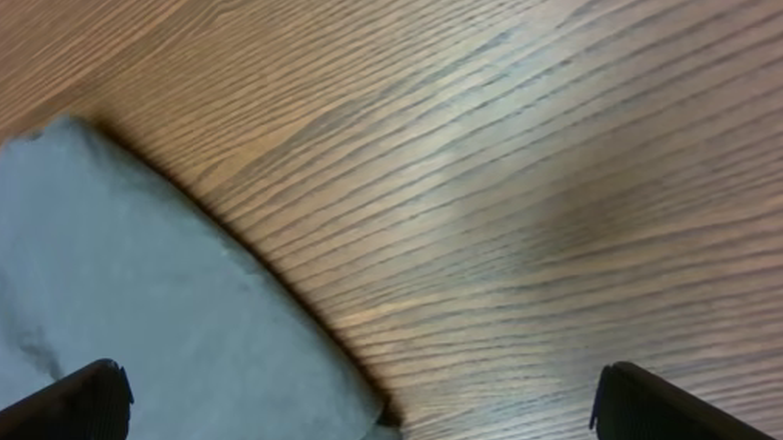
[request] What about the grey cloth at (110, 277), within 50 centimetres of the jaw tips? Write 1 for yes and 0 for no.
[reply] 1
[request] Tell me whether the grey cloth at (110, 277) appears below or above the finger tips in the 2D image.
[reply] above
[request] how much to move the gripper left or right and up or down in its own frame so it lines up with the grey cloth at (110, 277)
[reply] left 17.5 centimetres and down 11.7 centimetres
